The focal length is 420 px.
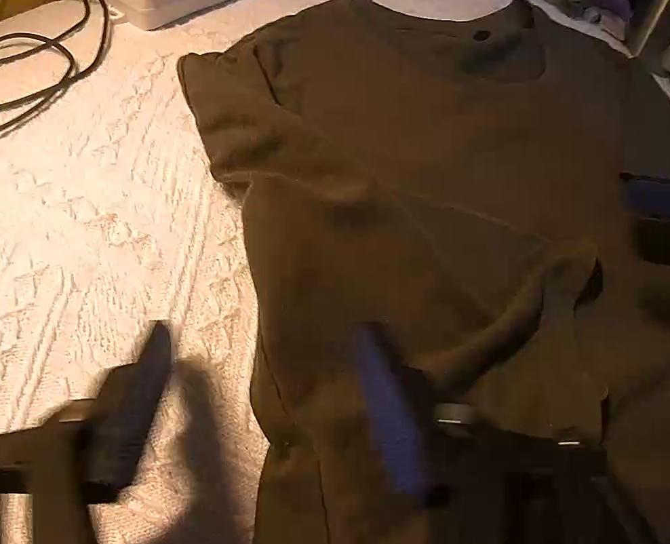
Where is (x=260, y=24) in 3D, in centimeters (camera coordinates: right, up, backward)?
(-4.1, 15.1, -22.0)

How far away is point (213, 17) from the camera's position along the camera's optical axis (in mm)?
217

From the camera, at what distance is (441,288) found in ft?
0.460

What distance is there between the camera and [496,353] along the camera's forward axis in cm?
13.7

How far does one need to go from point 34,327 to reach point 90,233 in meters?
0.043

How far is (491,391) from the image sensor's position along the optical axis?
133mm

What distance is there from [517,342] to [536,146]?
124mm

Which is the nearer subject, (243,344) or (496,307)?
(243,344)

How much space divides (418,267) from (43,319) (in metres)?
0.131

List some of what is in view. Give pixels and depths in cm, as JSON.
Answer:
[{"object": "white textured cover", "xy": [13, 239], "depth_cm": 12.7}, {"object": "shirt", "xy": [441, 199], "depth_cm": 17.2}]

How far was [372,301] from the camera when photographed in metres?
0.131

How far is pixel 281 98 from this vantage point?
0.184 meters

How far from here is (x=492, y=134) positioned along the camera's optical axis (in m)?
0.204

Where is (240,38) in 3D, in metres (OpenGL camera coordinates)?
(-0.052, 0.135, -0.210)

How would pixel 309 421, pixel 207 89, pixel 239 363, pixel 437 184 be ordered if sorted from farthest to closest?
pixel 437 184 → pixel 207 89 → pixel 239 363 → pixel 309 421

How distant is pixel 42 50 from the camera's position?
0.177m

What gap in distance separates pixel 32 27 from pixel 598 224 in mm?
368

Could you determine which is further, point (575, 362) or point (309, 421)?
point (575, 362)
